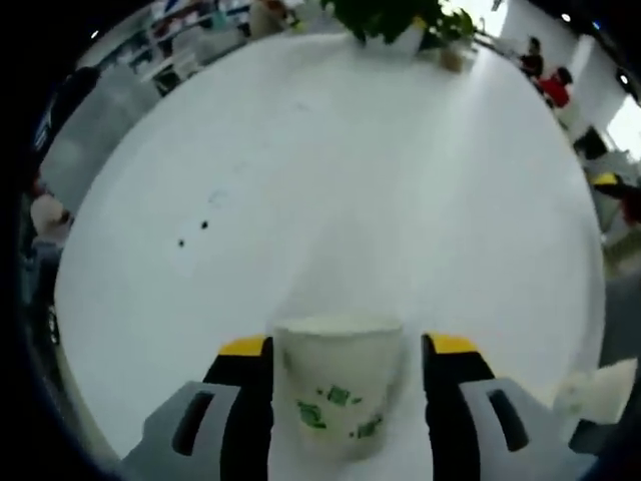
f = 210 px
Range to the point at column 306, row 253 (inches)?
6.8 inches
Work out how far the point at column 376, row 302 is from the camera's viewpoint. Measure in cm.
15.7 centimeters
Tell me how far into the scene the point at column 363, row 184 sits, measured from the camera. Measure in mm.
198 millimeters
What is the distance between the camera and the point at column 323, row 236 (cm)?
17.8 centimeters
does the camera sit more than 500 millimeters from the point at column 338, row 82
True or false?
false
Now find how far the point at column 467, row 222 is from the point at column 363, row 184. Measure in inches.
4.3 inches
